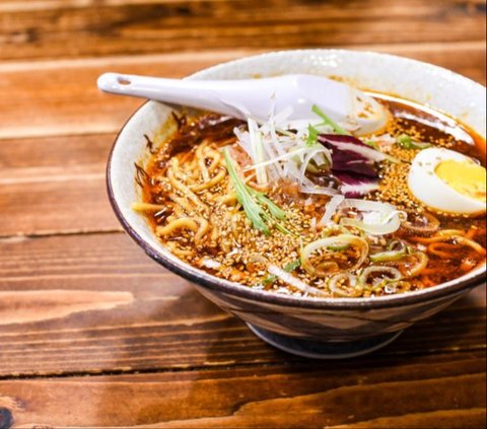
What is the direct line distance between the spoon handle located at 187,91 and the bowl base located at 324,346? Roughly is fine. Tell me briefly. They're about 16 centimetres apart.
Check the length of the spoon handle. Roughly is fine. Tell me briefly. I'd say 10 centimetres.
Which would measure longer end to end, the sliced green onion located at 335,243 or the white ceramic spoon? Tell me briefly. Going with the white ceramic spoon.
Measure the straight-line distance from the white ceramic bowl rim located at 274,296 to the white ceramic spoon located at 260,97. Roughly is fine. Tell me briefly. It's about 18 centimetres.
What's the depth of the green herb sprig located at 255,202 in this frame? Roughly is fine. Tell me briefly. The depth is 51 centimetres.
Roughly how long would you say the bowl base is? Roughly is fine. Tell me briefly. I'd put the bowl base at 7 centimetres.
